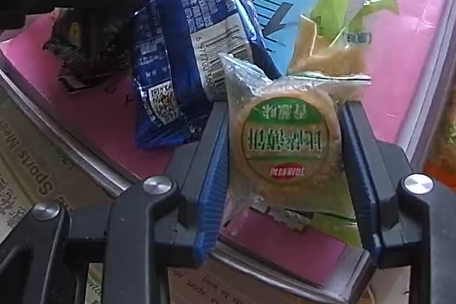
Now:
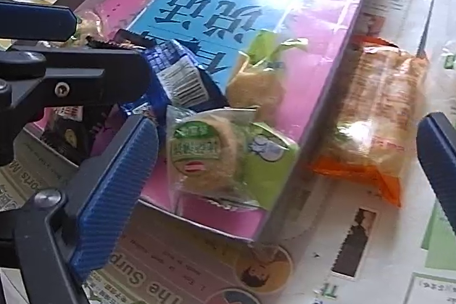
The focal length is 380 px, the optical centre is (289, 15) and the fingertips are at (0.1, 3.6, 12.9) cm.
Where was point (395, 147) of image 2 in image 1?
out of view
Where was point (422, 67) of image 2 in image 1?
out of view
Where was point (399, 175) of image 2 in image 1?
out of view
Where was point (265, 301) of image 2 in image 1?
out of view
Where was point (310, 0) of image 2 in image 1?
out of view
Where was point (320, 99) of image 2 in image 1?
[425, 80]
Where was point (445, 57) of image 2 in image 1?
out of view
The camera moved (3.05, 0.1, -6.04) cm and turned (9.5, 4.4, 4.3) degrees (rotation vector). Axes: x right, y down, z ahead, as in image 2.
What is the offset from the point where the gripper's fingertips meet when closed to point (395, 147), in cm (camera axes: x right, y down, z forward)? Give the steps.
Match in image 1: out of view, so can't triangulate
Estimated depth ≈ 17.0 cm
Right of the camera ≈ 5.1 cm
Down from the camera ≈ 6.4 cm
Offset = (right, down, depth) - fingertips = (5.1, 6.4, 17.0) - (0.1, 3.6, 12.9) = (5.0, 2.8, 4.1) cm
Would the fingertips close on that exact spot? no
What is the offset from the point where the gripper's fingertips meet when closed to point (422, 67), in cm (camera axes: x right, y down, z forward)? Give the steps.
Match in image 1: out of view, so can't triangulate
Estimated depth ≈ 21.2 cm
Right of the camera ≈ 7.8 cm
Down from the camera ≈ 3.1 cm
Offset = (right, down, depth) - fingertips = (7.8, 3.1, 21.2) - (0.1, 3.6, 12.9) = (7.7, -0.5, 8.3) cm
Would the fingertips close on that exact spot? no
